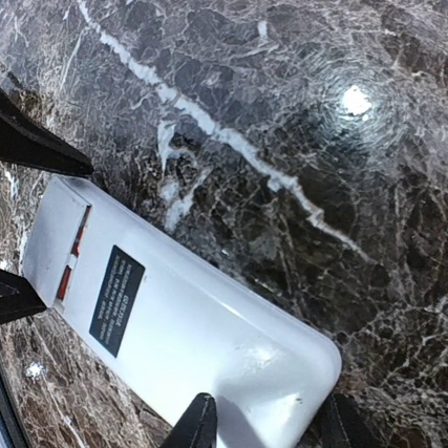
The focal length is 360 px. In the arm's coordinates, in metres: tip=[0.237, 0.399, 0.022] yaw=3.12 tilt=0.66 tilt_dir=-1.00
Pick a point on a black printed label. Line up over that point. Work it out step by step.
Black printed label: at (125, 273)
Spot straight below the gripper: (271, 409)
Gap right in the image ≈ -0.051 m
Gap up in the image ≈ 0.038 m
Image right, in the arm's axes = (cos(yaw), sin(yaw)) = (cos(3.12), sin(3.12)) = (-1.000, 0.022)
Image up, in the arm's axes = (-sin(yaw), cos(yaw)) = (-0.022, -1.000)
Move = gap right × image right + gap up × image up = -0.051 × (-1.000, 0.022) + 0.038 × (-0.022, -1.000) = (0.050, -0.039) m
Goal = tip + move = (0.237, 0.399) + (0.050, -0.039) = (0.287, 0.360) m
Distance to move = √(0.050² + (-0.039)²) = 0.063 m
Lined up already (within 0.02 m)? 0.063 ≥ 0.02, so no
